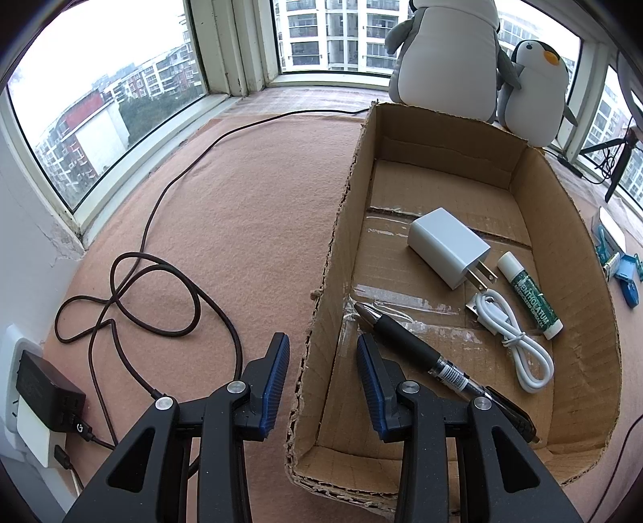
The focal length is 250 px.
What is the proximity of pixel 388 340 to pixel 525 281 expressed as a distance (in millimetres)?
110

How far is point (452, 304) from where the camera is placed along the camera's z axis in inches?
5.51

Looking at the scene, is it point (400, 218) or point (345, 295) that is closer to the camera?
point (345, 295)

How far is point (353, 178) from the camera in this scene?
0.124 m

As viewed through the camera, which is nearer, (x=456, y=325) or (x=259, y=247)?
(x=456, y=325)

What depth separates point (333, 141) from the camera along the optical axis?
0.253 m

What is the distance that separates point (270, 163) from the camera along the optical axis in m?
0.234

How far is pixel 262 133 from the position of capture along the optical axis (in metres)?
0.279

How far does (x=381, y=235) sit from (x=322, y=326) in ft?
0.343

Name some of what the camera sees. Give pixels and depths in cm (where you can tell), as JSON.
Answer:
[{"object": "green lip balm stick", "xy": [530, 293], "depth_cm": 12.3}, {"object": "coiled white cable", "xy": [518, 341]}, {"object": "white charger plug", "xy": [446, 245], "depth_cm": 13.6}, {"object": "black pen", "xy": [414, 350], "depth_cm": 11.5}, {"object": "cardboard box", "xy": [578, 282]}]

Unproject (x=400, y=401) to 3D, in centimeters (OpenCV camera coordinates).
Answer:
(2.7, 4.4, 7.4)

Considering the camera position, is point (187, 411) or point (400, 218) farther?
point (400, 218)

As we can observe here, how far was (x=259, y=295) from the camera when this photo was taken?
0.156m

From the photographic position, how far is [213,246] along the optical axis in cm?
18.0

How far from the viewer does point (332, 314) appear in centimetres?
10.5

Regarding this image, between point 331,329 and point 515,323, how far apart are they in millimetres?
112

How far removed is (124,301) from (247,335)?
12.1 cm

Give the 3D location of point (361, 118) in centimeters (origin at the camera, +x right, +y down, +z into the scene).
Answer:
(5.4, -21.0, 28.5)
